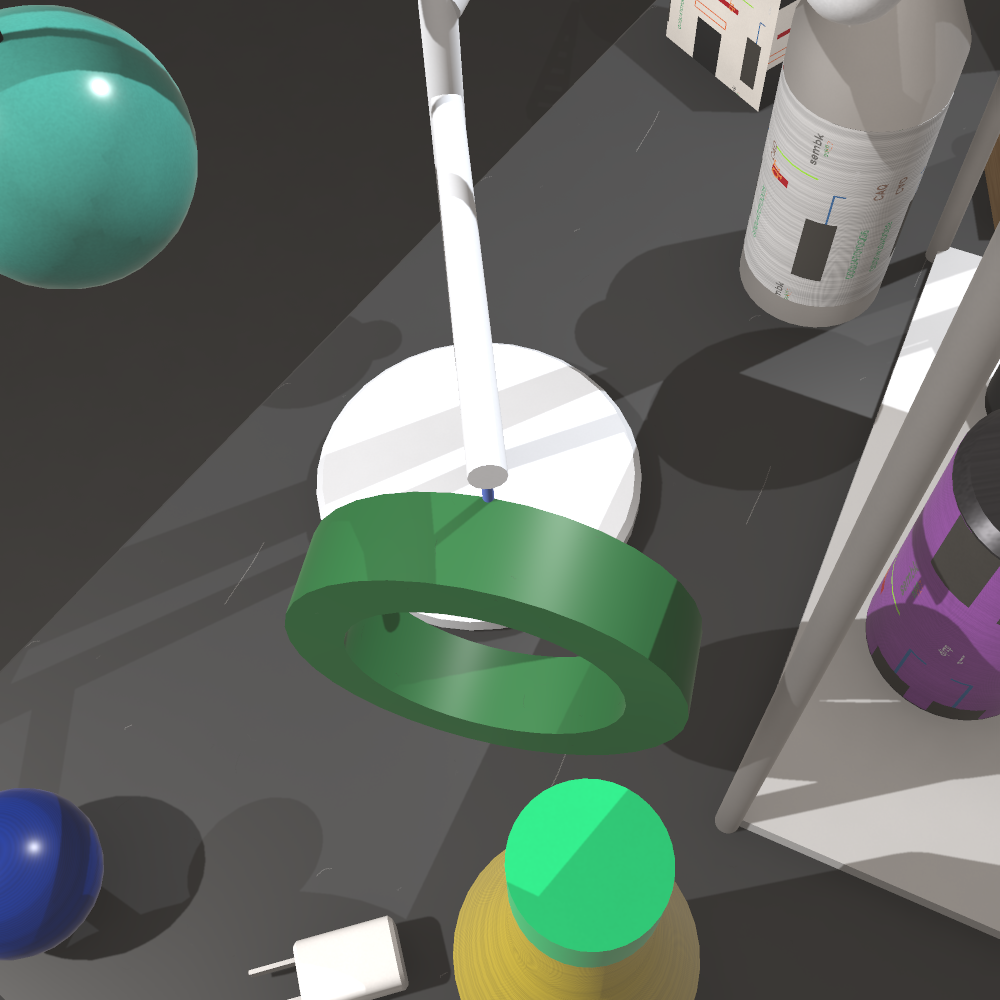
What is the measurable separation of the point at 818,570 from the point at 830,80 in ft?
0.62

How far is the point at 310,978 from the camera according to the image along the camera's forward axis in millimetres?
403

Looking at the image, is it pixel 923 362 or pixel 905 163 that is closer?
pixel 905 163

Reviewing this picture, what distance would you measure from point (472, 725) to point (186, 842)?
155 mm

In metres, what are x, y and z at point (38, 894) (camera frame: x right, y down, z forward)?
(-0.150, 0.128, 0.391)

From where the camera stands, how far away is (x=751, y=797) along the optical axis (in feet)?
1.32

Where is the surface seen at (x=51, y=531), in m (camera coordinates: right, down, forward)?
(-0.531, 0.037, 1.423)

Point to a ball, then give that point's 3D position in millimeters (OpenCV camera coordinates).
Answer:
[87,150], at (-92, -78, 267)

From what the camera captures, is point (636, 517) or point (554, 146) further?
point (554, 146)

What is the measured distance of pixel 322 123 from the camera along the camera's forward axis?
1.75m

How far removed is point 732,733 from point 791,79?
252mm

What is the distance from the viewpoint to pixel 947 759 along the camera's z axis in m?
0.44

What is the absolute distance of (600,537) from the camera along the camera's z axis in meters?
0.28

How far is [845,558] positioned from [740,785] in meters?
0.16

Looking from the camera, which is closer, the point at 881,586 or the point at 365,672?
the point at 365,672

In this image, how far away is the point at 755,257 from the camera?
544 millimetres

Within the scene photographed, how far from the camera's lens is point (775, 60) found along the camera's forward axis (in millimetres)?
598

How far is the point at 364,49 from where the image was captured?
5.976ft
